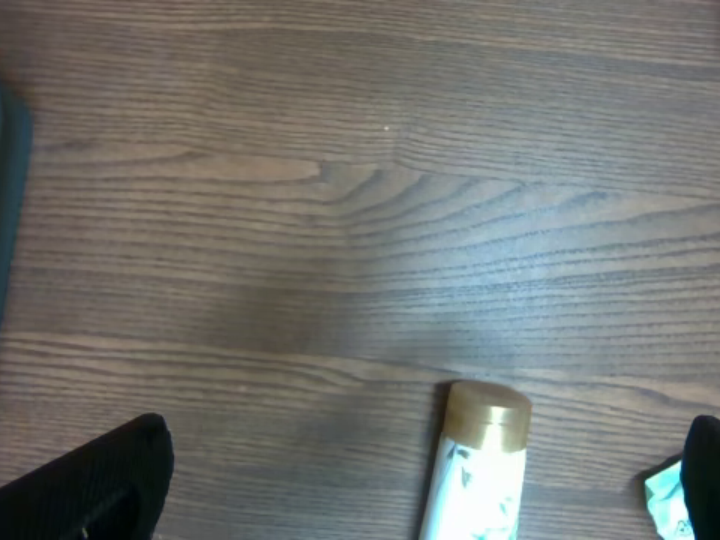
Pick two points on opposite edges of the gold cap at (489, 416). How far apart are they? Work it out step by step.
Physical span ≈ 4.5 cm
Endpoints: (447, 409), (528, 424)
Span in pixels = √((528 − 447)² + (424 − 409)²) = 82 px
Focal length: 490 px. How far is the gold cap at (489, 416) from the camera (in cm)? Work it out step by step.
Distance = focal length × physical span / span in pixels = 490 × 4.5 / 82 = 26.9 cm
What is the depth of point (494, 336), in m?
0.308
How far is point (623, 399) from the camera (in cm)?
30.9
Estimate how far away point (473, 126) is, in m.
0.316
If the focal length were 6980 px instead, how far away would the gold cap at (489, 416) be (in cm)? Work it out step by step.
Distance = focal length × physical span / span in pixels = 6980 × 4.5 / 82 = 383.0 cm
